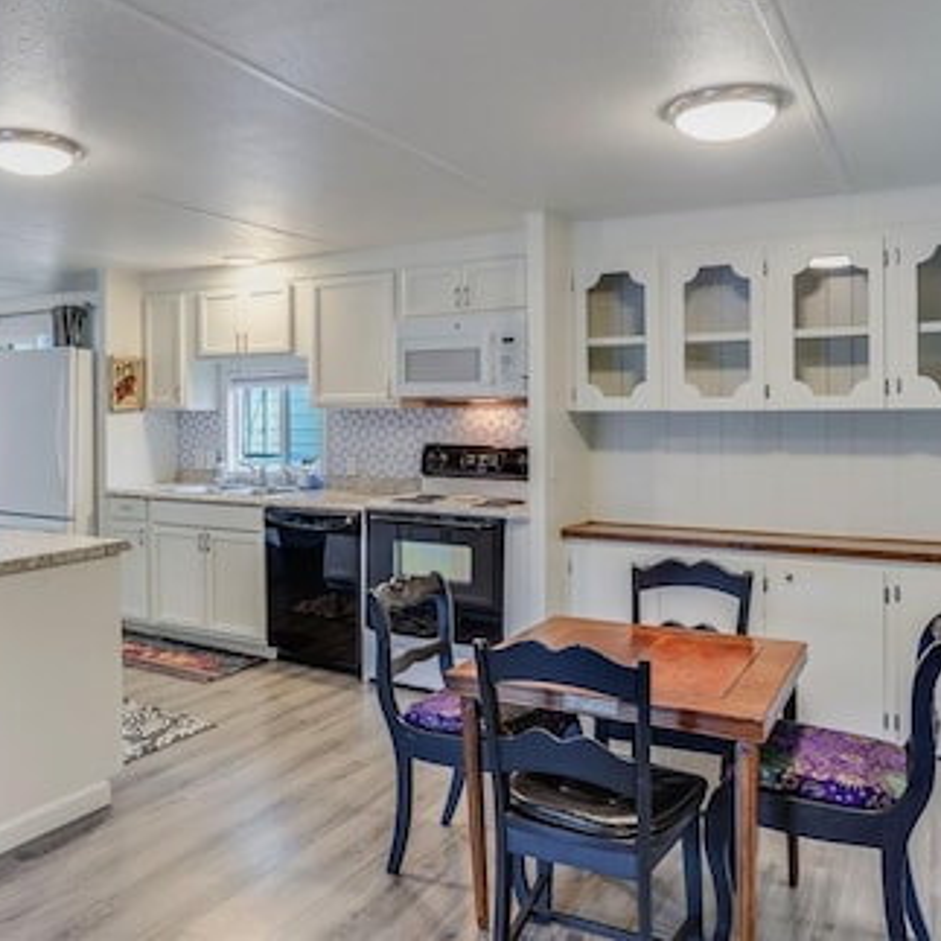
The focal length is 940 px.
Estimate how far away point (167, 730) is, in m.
3.92
